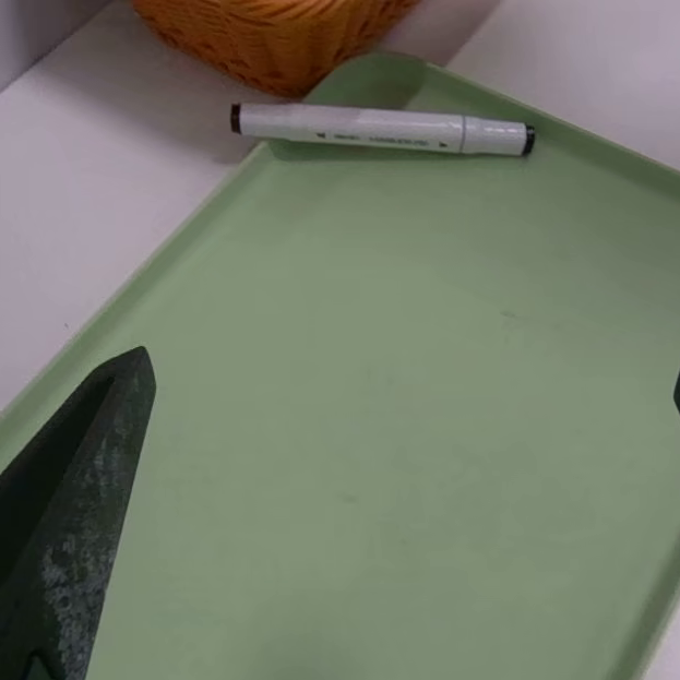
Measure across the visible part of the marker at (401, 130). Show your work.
Actual span ≈ 15.0 cm
Opposite edges: (232, 118), (534, 140)
Span in the image = √((534 - 232)² + (140 - 118)²) = 303 px
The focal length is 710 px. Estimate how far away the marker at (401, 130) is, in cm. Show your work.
Depth = focal length · actual span / span in the image = 710 · 15.0 / 303 = 35.1 cm
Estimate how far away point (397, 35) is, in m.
0.409
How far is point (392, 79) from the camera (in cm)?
38.6
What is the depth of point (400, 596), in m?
0.269
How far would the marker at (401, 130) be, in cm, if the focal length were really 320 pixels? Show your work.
Depth = focal length · actual span / span in the image = 320 · 15.0 / 303 = 15.8 cm
